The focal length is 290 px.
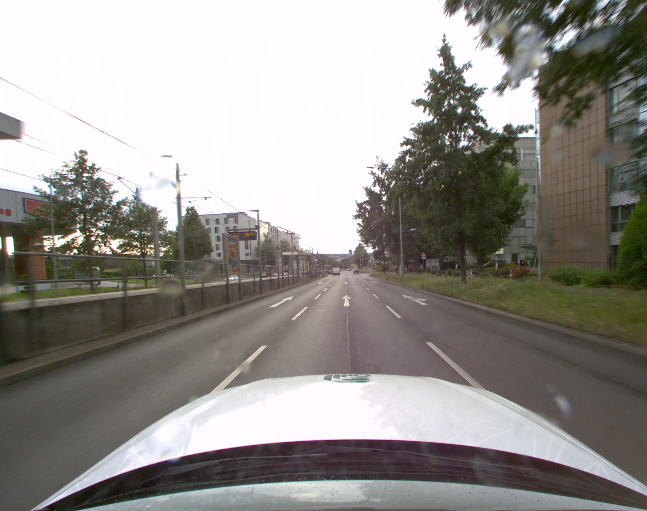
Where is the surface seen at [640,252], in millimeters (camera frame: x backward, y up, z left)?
(-11443, 144, -13757)

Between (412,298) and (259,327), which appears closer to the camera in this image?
(259,327)

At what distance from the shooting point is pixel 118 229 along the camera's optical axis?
106 ft

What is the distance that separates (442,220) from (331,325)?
9.74 m

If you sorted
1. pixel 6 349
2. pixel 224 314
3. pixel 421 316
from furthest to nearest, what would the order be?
pixel 224 314
pixel 421 316
pixel 6 349

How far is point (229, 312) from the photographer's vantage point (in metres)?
10.7

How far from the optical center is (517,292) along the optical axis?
9529 millimetres

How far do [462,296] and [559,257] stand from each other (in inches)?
1020

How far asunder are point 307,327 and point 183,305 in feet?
14.9

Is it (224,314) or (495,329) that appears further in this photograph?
(224,314)

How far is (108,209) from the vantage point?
31.5m

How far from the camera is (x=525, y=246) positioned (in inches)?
1930

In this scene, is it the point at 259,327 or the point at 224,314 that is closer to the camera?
the point at 259,327

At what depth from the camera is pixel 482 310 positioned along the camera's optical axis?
30.7 feet

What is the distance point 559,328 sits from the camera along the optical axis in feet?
20.2

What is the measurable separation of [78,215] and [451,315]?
3748 centimetres

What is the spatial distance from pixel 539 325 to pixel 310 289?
15843 mm

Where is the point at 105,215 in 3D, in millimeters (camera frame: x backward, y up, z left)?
(-30150, 3799, 21409)

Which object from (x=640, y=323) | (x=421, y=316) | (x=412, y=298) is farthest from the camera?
(x=412, y=298)

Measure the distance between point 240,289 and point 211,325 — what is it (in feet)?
19.9

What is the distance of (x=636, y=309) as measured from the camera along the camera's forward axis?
578cm

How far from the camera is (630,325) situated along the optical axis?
16.3 feet

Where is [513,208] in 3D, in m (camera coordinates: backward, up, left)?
(-26.61, 4.52, -18.51)
